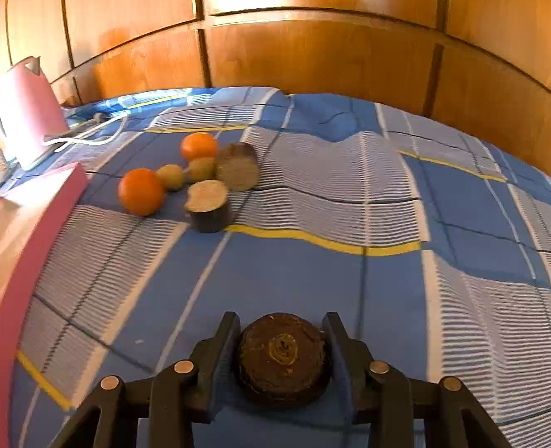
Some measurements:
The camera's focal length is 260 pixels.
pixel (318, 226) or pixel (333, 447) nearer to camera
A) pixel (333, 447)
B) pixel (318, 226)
A

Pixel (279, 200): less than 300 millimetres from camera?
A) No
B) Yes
B

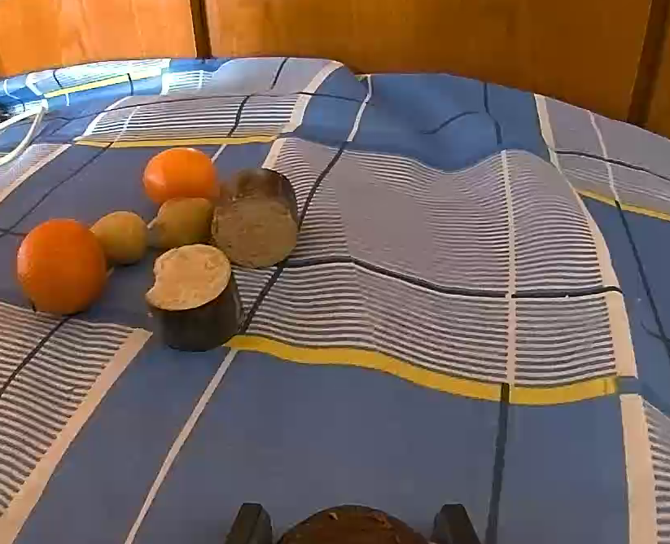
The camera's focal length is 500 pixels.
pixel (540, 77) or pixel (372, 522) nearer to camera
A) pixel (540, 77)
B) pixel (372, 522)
B

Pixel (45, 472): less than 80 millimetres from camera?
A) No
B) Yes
A

